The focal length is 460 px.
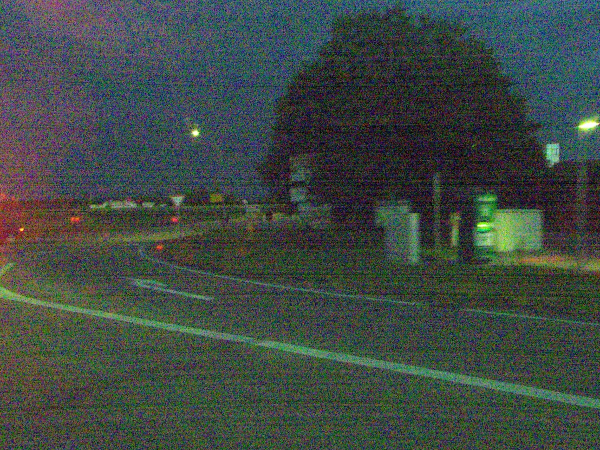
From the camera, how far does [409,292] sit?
912cm

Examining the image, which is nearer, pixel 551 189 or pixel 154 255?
pixel 154 255

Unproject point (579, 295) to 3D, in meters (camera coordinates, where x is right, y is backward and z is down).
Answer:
(5.25, -8.36, 1.26)

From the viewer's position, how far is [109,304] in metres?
8.61

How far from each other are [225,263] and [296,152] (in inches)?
647

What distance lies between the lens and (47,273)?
13.2 metres

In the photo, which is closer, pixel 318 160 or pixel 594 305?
pixel 594 305

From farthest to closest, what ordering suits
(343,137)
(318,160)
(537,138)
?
(537,138) → (318,160) → (343,137)

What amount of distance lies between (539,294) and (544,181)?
29.4m

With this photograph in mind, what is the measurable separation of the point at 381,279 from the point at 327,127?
16044mm

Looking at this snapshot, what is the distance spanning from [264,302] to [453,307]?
355 cm

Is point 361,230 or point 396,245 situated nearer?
point 396,245

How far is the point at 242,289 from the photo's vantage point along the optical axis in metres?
10.3

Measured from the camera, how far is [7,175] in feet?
66.0

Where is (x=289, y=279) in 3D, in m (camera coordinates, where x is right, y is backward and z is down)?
(-0.26, -11.28, 1.30)

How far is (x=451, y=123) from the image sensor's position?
2127cm

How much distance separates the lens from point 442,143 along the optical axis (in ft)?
83.5

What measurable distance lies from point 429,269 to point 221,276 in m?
5.81

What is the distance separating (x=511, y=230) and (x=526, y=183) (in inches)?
674

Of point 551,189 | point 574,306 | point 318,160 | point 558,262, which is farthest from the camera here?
point 551,189

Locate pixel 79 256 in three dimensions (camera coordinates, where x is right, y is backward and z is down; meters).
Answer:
(-9.19, -19.35, 1.26)

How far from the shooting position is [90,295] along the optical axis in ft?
31.9

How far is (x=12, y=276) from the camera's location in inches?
492
